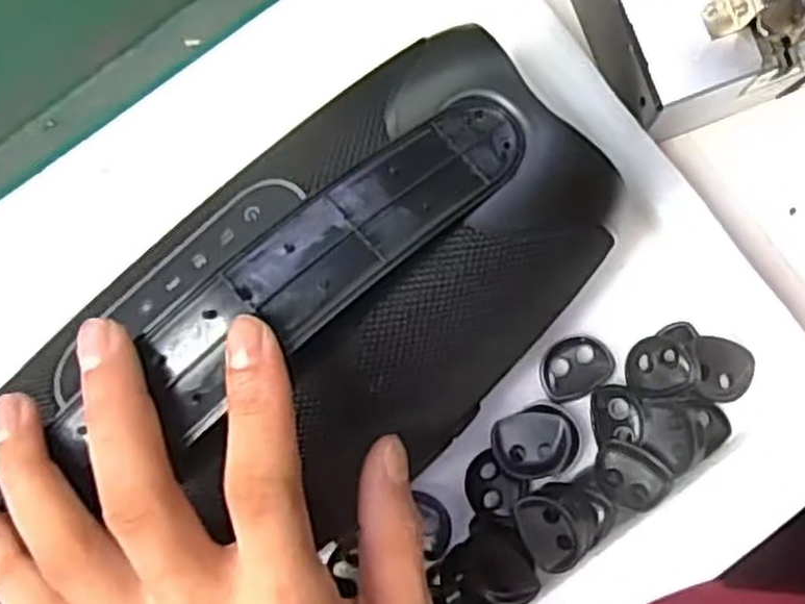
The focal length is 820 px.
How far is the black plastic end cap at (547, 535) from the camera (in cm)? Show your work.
Edge pixels: (529, 496), (568, 569)
Real size: about 3.8 cm
Size in the image = sqrt((568 - 529)^2 + (569 - 496)^2) = 83 px
Distance from the camera = focal length * real size / size in the image = 820 * 3.8 / 83 = 37.5 cm
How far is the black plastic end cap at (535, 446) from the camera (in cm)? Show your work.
Edge pixels: (490, 444), (579, 444)
Real size: about 4.1 cm
Size in the image = 579 - 490 = 89 px
Distance from the camera = focal length * real size / size in the image = 820 * 4.1 / 89 = 37.8 cm
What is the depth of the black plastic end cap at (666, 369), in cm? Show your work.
Edge pixels: (625, 369), (698, 369)
Real size: about 3.4 cm
Size in the image = 698 - 625 = 73 px
Distance from the camera = focal length * real size / size in the image = 820 * 3.4 / 73 = 38.2 cm
